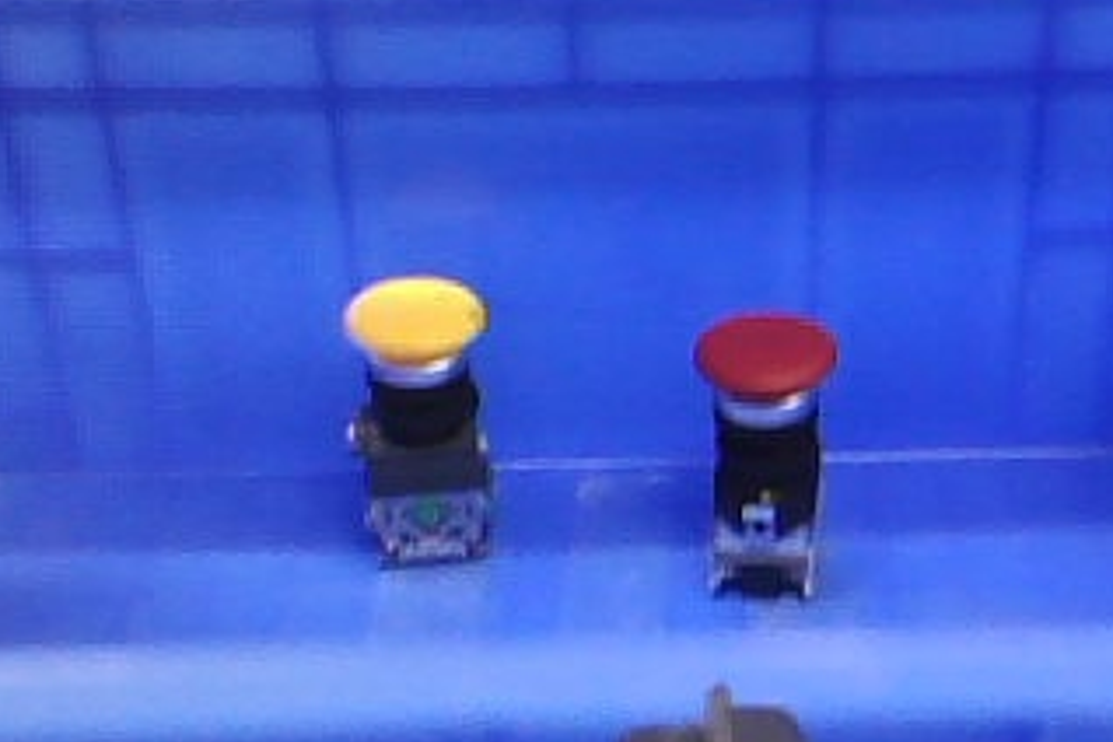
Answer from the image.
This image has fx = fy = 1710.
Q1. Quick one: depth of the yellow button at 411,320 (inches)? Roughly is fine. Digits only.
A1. 18

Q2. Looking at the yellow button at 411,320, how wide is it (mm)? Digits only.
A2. 37

